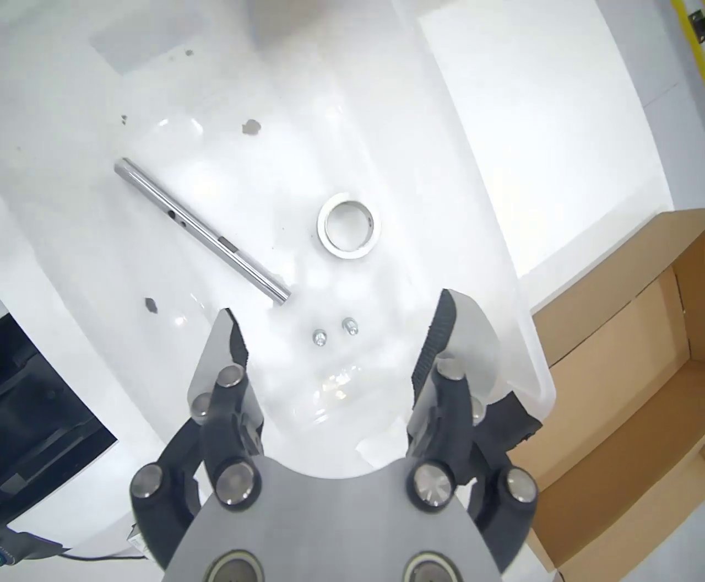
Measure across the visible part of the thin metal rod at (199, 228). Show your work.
True size ≈ 16.1 cm
Edges: (116, 161), (287, 299)
Size in pixels = √((287 − 116)² + (299 − 161)²) = 220 px
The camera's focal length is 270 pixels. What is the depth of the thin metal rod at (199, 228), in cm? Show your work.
Distance = focal length × true size ÷ size in pixels = 270 × 16.1 ÷ 220 = 19.8 cm
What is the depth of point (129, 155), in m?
0.19
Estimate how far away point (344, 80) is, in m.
0.21
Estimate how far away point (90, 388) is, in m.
0.21
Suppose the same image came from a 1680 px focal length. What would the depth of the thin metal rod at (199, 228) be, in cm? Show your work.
Distance = focal length × true size ÷ size in pixels = 1680 × 16.1 ÷ 220 = 122.9 cm
